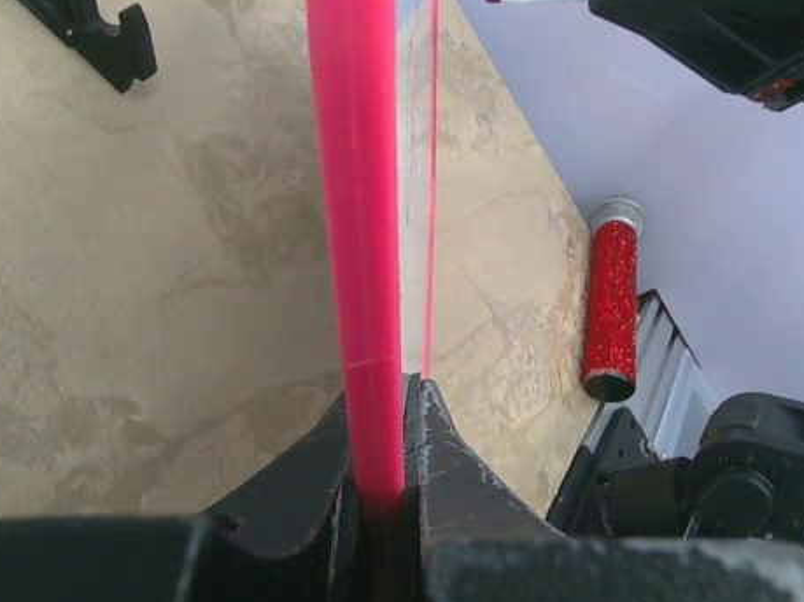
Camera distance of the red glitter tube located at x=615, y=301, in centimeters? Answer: Depth: 57.3 centimeters.
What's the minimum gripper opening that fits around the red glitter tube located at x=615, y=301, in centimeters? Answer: Roughly 4.2 centimeters.
